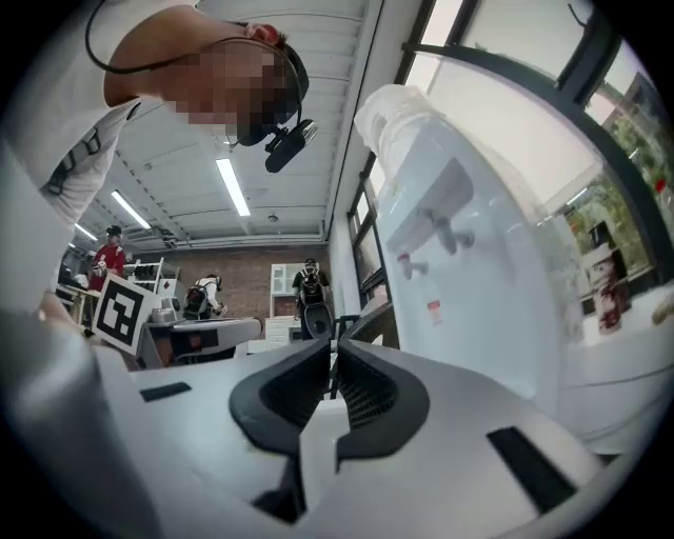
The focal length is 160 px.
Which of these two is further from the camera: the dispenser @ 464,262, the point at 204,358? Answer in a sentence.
Comparing the dispenser @ 464,262 with the point at 204,358, the object at greater depth is the dispenser @ 464,262.
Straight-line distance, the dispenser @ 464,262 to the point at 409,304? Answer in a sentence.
The vector from the dispenser @ 464,262 to the point at 409,304 has a length of 0.152 metres.
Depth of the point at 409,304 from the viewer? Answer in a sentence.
The point at 409,304 sits 0.318 metres from the camera.
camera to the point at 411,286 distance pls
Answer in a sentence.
The distance from the camera to the point at 411,286 comes out to 0.324 metres.
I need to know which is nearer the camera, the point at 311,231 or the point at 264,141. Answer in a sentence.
Comparing the point at 311,231 and the point at 264,141, the smaller distance from the camera belongs to the point at 264,141.
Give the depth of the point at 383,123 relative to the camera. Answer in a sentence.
The point at 383,123 is at a depth of 0.376 metres.
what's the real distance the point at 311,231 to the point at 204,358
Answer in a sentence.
Measured point to point, the point at 311,231 and the point at 204,358 are 3.936 metres apart.
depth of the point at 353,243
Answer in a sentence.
The range from the camera to the point at 353,243 is 2.735 metres.
